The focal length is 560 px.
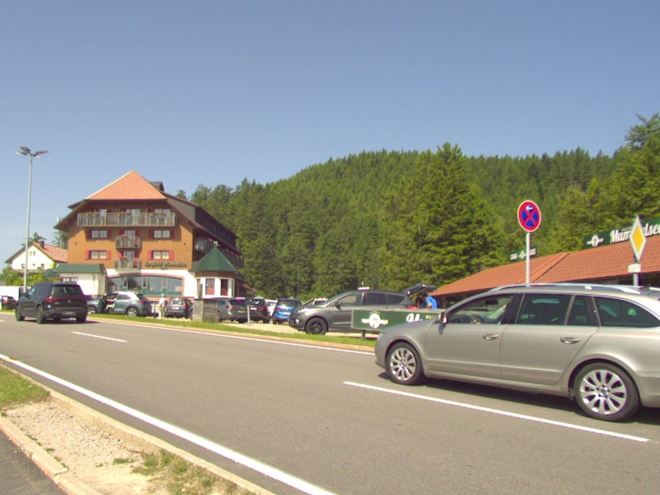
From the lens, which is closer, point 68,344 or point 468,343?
point 468,343

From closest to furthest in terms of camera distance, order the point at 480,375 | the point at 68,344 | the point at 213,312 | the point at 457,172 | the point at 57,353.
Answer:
the point at 480,375 → the point at 57,353 → the point at 68,344 → the point at 213,312 → the point at 457,172

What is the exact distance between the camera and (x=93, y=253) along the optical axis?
3001 inches

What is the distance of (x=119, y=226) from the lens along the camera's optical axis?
74755mm

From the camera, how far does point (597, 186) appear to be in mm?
69810

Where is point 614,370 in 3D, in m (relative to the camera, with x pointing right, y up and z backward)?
(3.00, -1.28, -6.30)

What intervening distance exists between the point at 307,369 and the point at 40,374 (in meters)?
4.46

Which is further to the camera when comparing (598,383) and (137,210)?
(137,210)

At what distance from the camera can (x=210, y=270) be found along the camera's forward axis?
73.9 metres

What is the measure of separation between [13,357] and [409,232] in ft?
204

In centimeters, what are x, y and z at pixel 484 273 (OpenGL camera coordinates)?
(1567, -270, -5998)

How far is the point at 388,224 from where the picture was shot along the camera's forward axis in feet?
258

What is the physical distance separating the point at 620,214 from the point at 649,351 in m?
67.7

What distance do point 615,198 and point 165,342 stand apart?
63.1 metres

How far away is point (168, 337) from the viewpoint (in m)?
16.5

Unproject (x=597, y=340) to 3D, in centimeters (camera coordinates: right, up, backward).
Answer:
(289, -100, -647)

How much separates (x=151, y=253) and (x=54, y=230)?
14017 mm

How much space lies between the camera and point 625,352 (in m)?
6.28

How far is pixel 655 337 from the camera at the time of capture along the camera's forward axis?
611cm

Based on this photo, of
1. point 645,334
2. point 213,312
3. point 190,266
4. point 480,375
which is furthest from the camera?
point 190,266

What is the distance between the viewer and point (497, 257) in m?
70.4

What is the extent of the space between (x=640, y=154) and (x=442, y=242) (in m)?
22.5

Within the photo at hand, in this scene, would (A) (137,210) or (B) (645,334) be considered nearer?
(B) (645,334)
